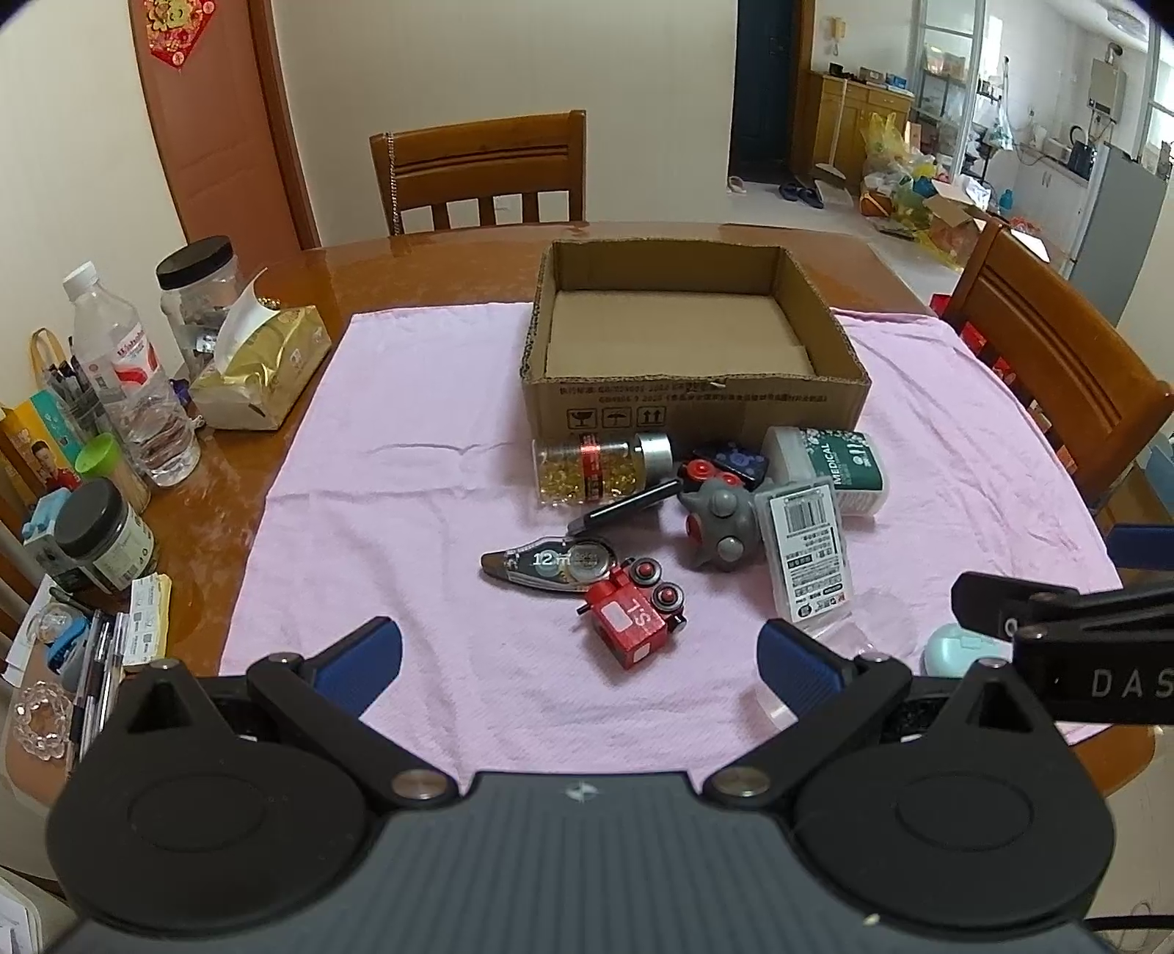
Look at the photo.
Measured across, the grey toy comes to 1.7 inches.
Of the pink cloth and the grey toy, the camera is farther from the pink cloth.
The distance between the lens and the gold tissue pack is 17.0 inches.
